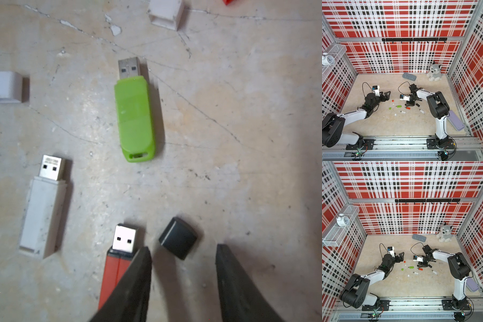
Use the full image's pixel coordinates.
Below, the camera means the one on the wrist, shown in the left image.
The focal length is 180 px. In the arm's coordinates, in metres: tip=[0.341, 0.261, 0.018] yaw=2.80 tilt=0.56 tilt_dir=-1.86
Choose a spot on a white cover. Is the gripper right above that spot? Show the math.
White cover: at (4, 87)
Where the gripper would land: (183, 259)
Error right in the picture ≈ -0.108 m
Error up in the picture ≈ 0.090 m
Picture right, in the arm's axes = (cos(yaw), sin(yaw)) = (cos(2.80), sin(2.80)) = (-0.942, 0.335)
Picture up, in the arm's axes = (-sin(yaw), cos(yaw)) = (-0.335, -0.942)
Move = error right · picture right + error up · picture up = -0.108 · (-0.942, 0.335) + 0.090 · (-0.335, -0.942) = (0.072, -0.121) m
New position = tip + move = (0.341, 0.261) + (0.072, -0.121) = (0.413, 0.140) m
Length of the move = √(0.072² + (-0.121)²) = 0.141 m
Lined up (within 0.02 m)? 0.141 ≥ 0.02, so no
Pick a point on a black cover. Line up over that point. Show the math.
Black cover: at (178, 241)
Where the gripper would land: (183, 259)
Error right in the picture ≈ -0.003 m
Error up in the picture ≈ 0.008 m
Picture right, in the arm's axes = (cos(yaw), sin(yaw)) = (cos(2.80), sin(2.80)) = (-0.942, 0.335)
Picture up, in the arm's axes = (-sin(yaw), cos(yaw)) = (-0.335, -0.942)
Move = error right · picture right + error up · picture up = -0.003 · (-0.942, 0.335) + 0.008 · (-0.335, -0.942) = (0.000, -0.009) m
New position = tip + move = (0.341, 0.261) + (0.000, -0.009) = (0.341, 0.252) m
Length of the move = √(0.000² + (-0.009)²) = 0.009 m
Lined up to begin with (within 0.02 m)? 0.009 < 0.02, so yes
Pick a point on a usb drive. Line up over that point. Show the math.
Usb drive: at (116, 267)
Where the gripper would land: (183, 259)
Error right in the picture ≈ -0.036 m
Error up in the picture ≈ -0.005 m
Picture right, in the arm's axes = (cos(yaw), sin(yaw)) = (cos(2.80), sin(2.80)) = (-0.942, 0.335)
Picture up, in the arm's axes = (-sin(yaw), cos(yaw)) = (-0.335, -0.942)
Move = error right · picture right + error up · picture up = -0.036 · (-0.942, 0.335) + (-0.005) · (-0.335, -0.942) = (0.036, -0.007) m
New position = tip + move = (0.341, 0.261) + (0.036, -0.007) = (0.377, 0.254) m
Length of the move = √(0.036² + (-0.007)²) = 0.037 m
Lined up to begin with (within 0.02 m)? 0.037 ≥ 0.02, so no
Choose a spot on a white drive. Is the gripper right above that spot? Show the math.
White drive: at (43, 214)
Where the gripper would land: (183, 259)
Error right in the picture ≈ -0.079 m
Error up in the picture ≈ 0.021 m
Picture right, in the arm's axes = (cos(yaw), sin(yaw)) = (cos(2.80), sin(2.80)) = (-0.942, 0.335)
Picture up, in the arm's axes = (-sin(yaw), cos(yaw)) = (-0.335, -0.942)
Move = error right · picture right + error up · picture up = -0.079 · (-0.942, 0.335) + 0.021 · (-0.335, -0.942) = (0.067, -0.046) m
New position = tip + move = (0.341, 0.261) + (0.067, -0.046) = (0.408, 0.215) m
Length of the move = √(0.067² + (-0.046)²) = 0.081 m
Lined up (within 0.02 m)? 0.081 ≥ 0.02, so no
